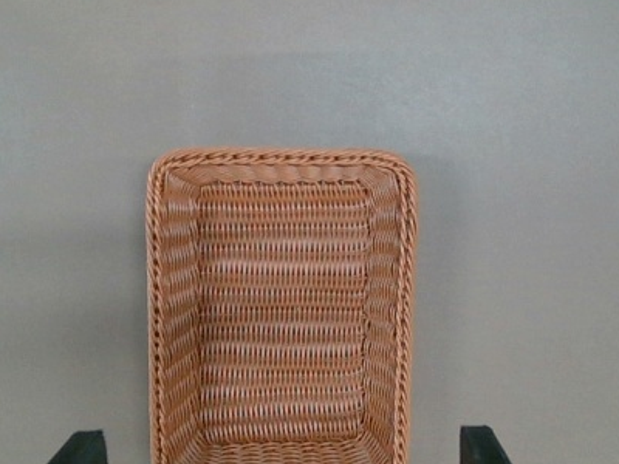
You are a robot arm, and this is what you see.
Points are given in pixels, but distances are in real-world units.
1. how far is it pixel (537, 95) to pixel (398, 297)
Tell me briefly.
It comes to 24.3 cm.
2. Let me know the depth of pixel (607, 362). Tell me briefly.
61.7 cm.
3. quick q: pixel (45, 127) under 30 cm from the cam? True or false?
false
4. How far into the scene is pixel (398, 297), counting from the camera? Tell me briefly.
Around 55.1 cm.
